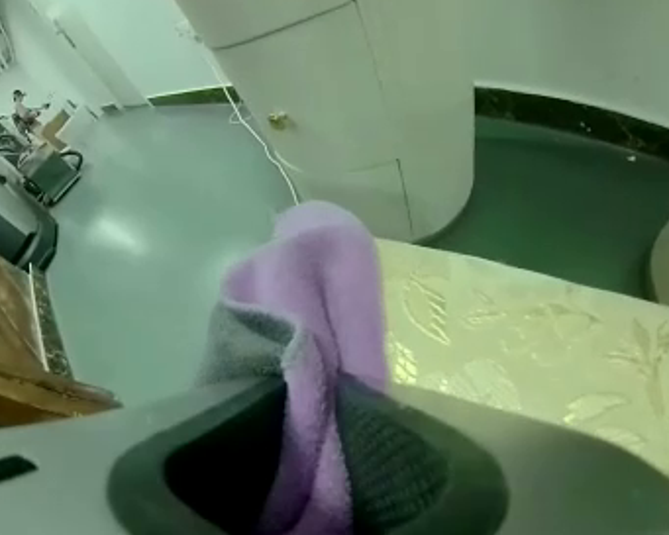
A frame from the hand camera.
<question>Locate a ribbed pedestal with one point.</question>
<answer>Ribbed pedestal not visible.</answer>
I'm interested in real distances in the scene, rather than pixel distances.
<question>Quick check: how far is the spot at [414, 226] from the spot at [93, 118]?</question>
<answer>Approx. 451.3 cm.</answer>
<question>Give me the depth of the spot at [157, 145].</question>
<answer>Approx. 144.9 cm.</answer>
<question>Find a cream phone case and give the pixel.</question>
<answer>Cream phone case not visible.</answer>
